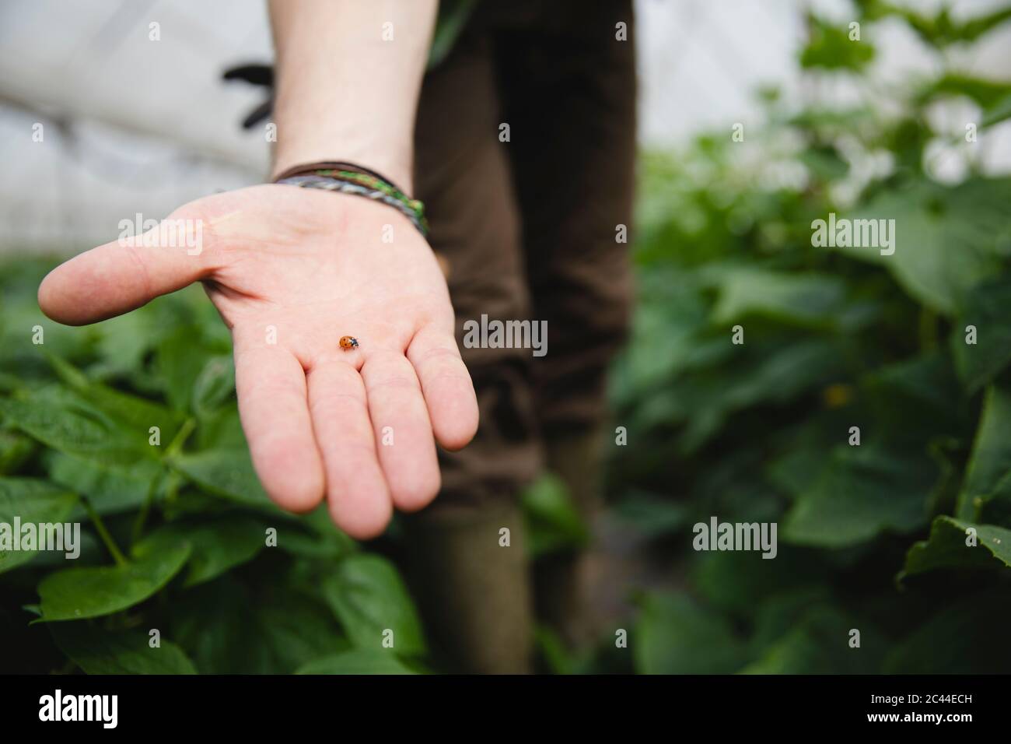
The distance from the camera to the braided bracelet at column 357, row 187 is 36.1 cm.
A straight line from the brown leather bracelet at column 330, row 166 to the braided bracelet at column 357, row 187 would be 1.5 cm long.
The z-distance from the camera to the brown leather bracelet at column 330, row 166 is 36.0 cm.
